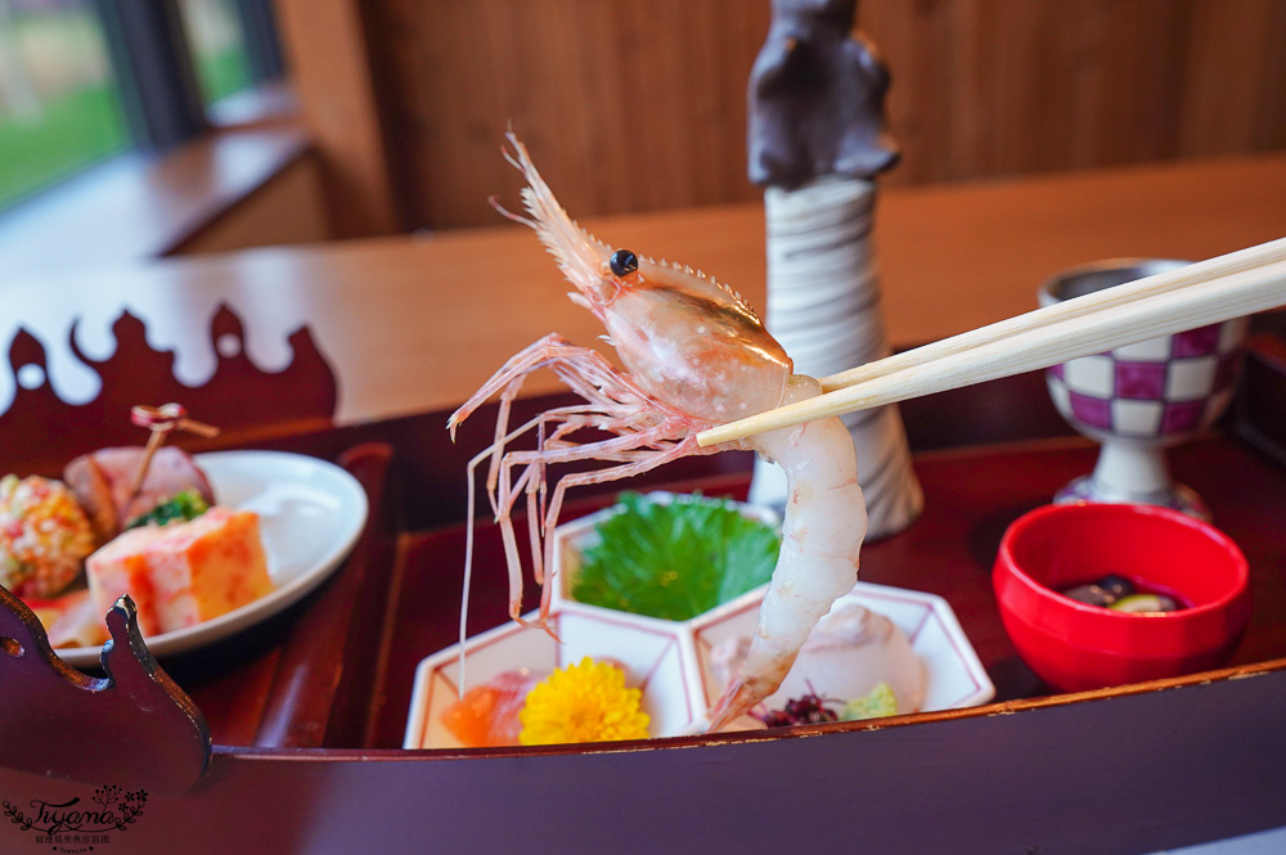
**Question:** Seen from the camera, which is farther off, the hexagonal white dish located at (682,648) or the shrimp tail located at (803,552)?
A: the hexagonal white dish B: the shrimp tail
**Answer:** A

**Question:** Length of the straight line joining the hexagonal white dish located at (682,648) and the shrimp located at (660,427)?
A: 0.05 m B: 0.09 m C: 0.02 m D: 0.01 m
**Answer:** B

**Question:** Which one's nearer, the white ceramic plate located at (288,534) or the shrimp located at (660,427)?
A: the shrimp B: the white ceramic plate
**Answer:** A

